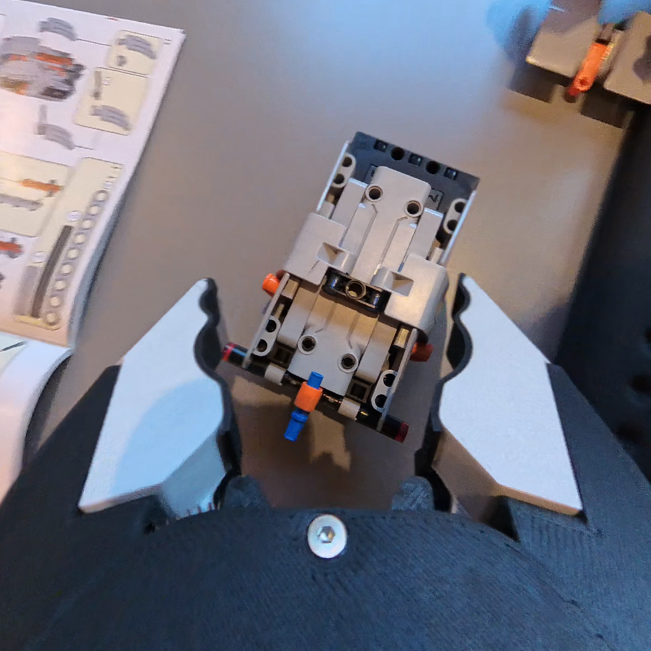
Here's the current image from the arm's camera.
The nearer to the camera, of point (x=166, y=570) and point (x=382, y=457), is point (x=166, y=570).
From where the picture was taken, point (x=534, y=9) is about 172 mm away.
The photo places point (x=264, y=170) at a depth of 173 mm.
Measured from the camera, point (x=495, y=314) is 102 mm away.
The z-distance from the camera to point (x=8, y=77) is 184 mm.
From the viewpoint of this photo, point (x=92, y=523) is 60 mm away.
